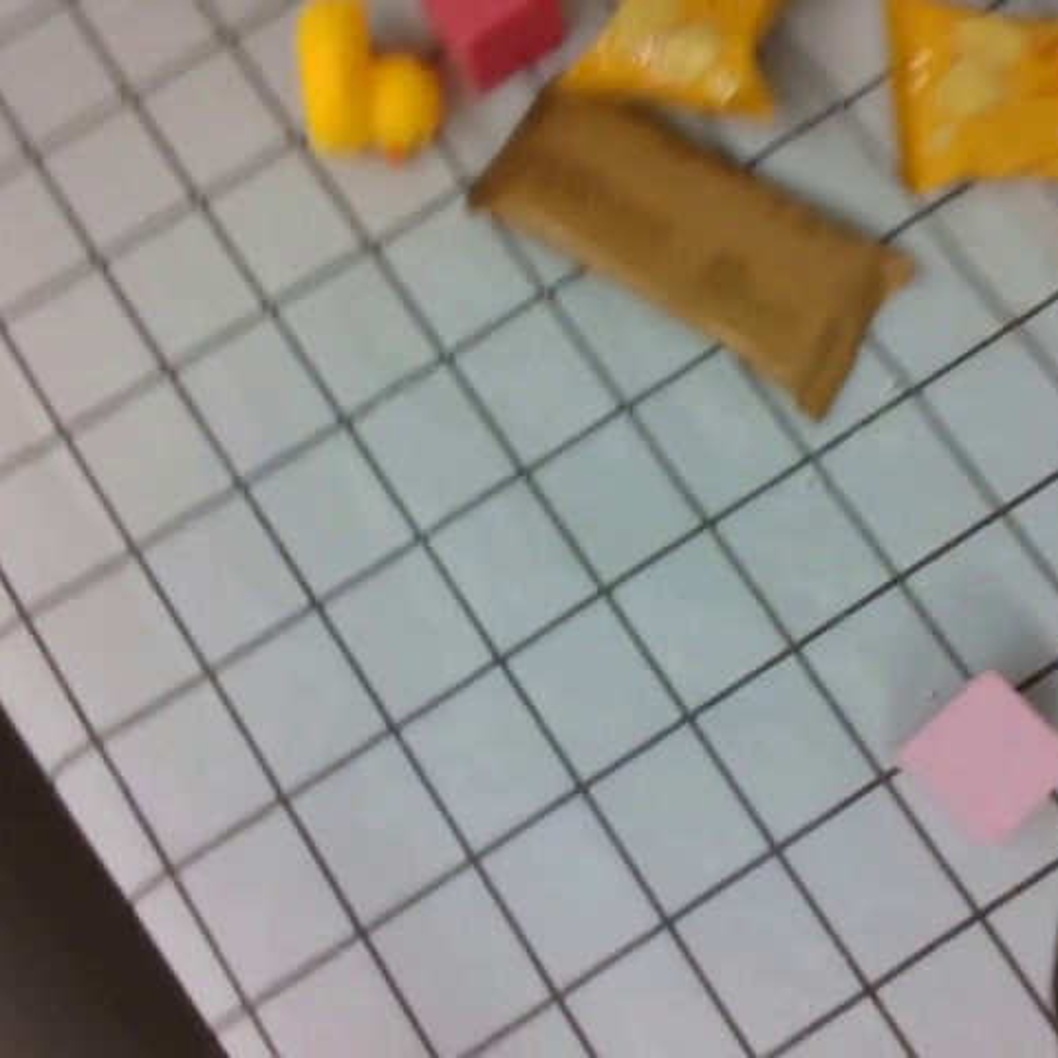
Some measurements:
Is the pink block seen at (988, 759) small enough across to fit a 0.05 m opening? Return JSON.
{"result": true}
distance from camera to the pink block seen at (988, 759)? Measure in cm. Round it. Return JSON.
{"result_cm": 38}
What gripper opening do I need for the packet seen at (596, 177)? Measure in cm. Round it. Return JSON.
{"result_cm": 5}
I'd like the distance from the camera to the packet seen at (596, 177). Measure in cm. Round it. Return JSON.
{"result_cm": 44}
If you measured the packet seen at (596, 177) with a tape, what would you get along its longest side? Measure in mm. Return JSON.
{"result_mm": 135}
